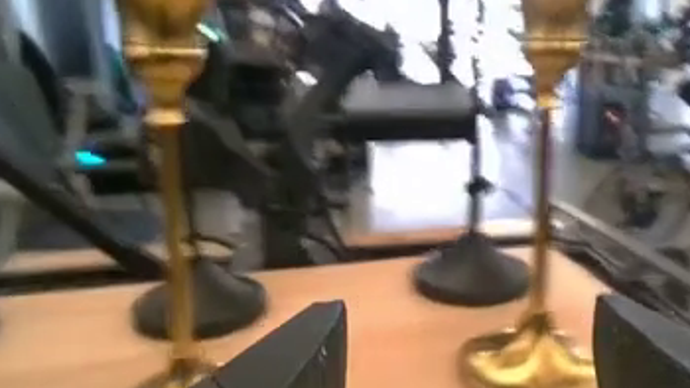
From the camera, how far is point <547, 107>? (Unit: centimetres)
23.7 cm.
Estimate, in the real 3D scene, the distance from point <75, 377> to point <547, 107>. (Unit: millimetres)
That's roughly 234 mm.
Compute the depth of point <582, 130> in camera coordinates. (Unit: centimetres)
485.6 cm or so.
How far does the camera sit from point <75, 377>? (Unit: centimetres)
It's roughly 29.3 cm from the lens.
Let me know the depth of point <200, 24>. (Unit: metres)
Maybe 0.219 m.
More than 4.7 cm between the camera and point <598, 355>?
yes
